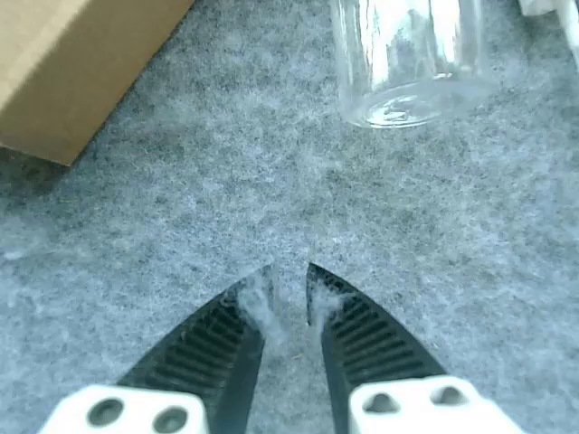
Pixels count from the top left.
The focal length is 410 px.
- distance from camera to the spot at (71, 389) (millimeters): 135
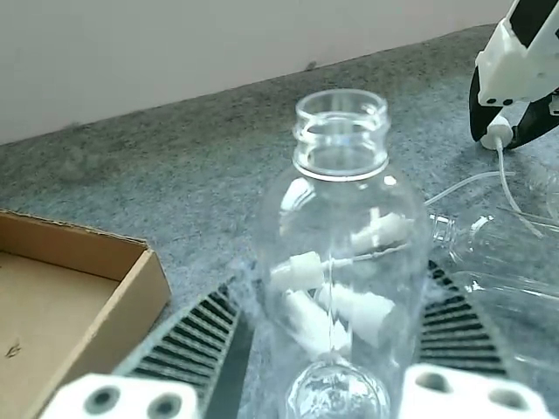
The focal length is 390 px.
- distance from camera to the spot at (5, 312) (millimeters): 236
